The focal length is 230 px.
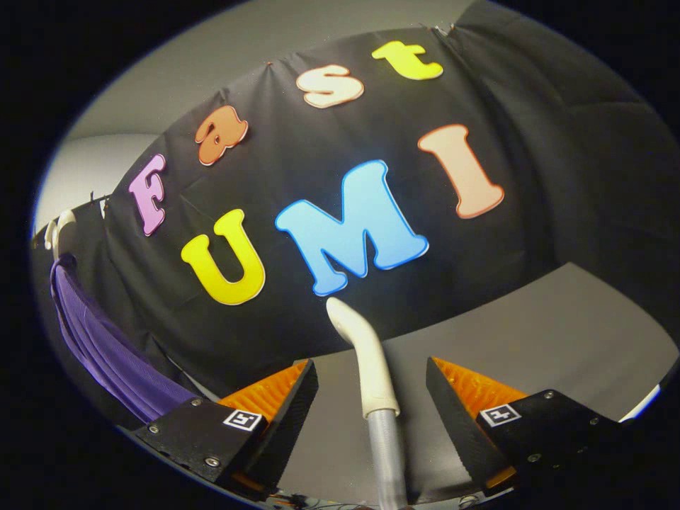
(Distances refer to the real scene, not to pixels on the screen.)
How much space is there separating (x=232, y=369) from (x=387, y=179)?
0.966 m

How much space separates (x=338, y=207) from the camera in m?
0.624

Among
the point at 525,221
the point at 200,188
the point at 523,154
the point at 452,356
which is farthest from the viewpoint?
the point at 200,188

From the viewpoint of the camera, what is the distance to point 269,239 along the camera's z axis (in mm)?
678

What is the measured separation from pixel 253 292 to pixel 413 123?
2.481 feet

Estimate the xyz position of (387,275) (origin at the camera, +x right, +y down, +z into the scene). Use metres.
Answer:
(0.133, 0.066, 0.646)

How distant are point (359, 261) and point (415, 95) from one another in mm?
591

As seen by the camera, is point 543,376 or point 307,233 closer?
point 543,376

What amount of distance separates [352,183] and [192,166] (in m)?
0.605

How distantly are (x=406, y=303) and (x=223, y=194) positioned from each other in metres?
0.702

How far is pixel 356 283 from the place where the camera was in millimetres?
665

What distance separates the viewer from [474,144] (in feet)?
1.653

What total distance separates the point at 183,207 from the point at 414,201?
31.26 inches

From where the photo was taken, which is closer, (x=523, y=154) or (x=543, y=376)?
(x=543, y=376)

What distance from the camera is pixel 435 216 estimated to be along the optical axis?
585 millimetres

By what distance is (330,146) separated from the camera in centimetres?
58.6

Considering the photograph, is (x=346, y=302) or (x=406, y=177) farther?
(x=346, y=302)

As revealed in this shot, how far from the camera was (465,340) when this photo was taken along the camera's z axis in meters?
0.266

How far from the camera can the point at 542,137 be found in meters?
0.377

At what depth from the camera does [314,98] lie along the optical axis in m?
0.548

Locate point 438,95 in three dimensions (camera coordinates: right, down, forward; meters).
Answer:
(0.261, -0.545, 0.475)

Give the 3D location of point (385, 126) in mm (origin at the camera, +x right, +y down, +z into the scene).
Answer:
(112, -410, 542)

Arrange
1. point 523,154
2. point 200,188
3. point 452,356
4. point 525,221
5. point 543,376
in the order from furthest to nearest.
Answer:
point 200,188
point 525,221
point 523,154
point 452,356
point 543,376
